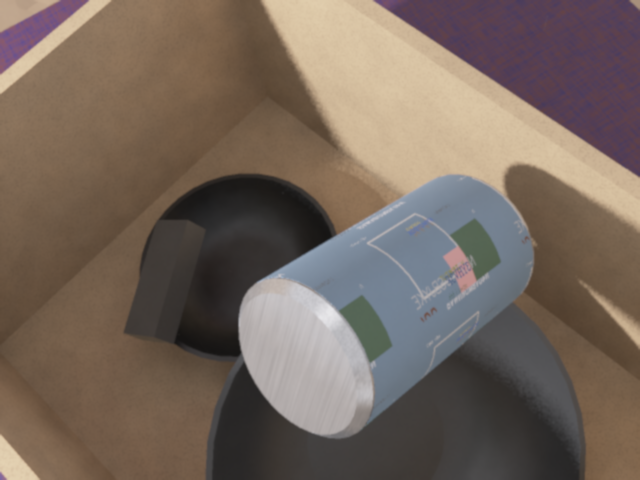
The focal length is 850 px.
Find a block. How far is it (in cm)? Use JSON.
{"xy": [165, 281], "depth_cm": 48.3}
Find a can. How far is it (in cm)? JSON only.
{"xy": [383, 303], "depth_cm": 30.3}
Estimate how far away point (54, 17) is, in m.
0.65
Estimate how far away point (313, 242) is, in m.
0.53
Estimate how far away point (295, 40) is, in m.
0.48
